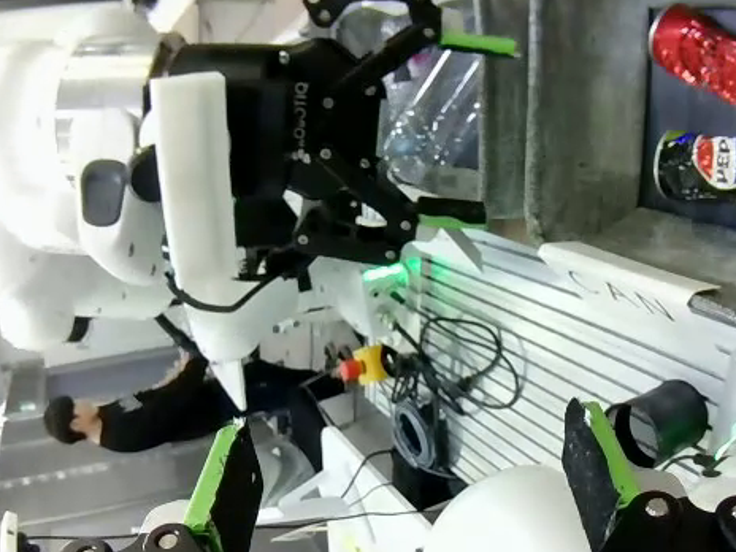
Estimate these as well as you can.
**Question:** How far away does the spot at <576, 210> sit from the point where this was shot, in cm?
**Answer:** Roughly 43.2 cm from the viewpoint.

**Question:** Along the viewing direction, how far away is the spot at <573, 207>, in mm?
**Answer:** Estimated at 429 mm.

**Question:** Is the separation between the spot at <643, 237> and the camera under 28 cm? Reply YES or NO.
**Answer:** NO.

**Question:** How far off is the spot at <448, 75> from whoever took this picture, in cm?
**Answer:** Depth: 53.9 cm.

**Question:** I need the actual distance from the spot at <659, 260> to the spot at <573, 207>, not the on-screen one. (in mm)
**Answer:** My estimate is 81 mm.

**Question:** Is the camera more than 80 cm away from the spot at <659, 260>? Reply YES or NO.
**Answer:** NO.

